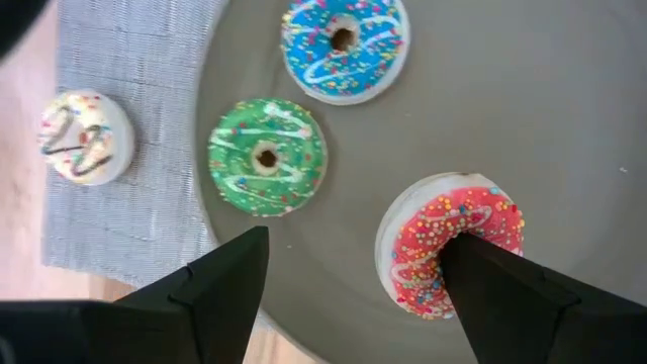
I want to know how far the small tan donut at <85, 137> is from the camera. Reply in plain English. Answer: It's roughly 15.9 centimetres from the lens.
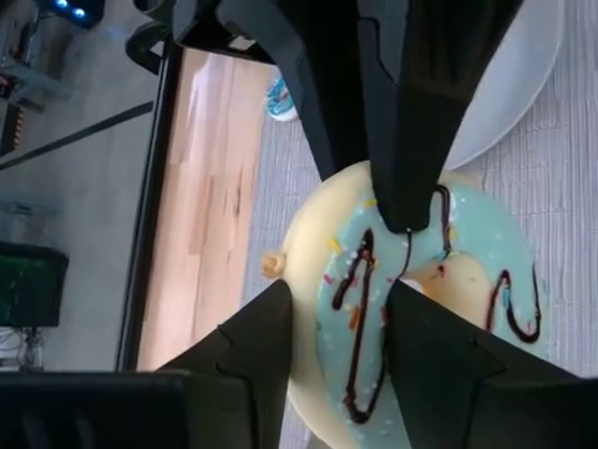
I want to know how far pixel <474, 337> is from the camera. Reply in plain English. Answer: It's roughly 7.0 centimetres from the lens.
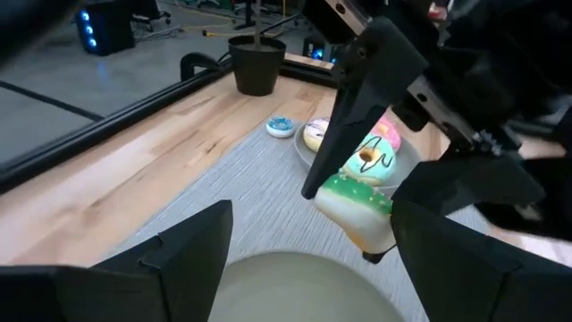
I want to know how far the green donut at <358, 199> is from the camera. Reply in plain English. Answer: It's roughly 11.5 centimetres from the lens.
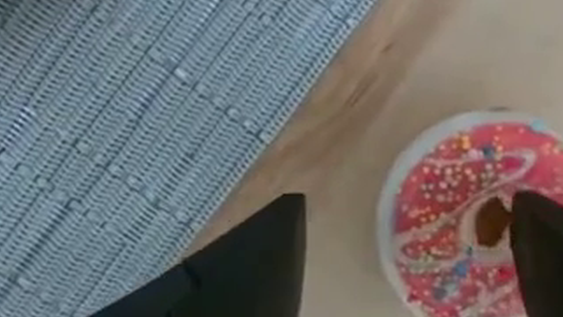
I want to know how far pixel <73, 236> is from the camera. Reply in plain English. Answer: It's roughly 12.9 centimetres from the lens.
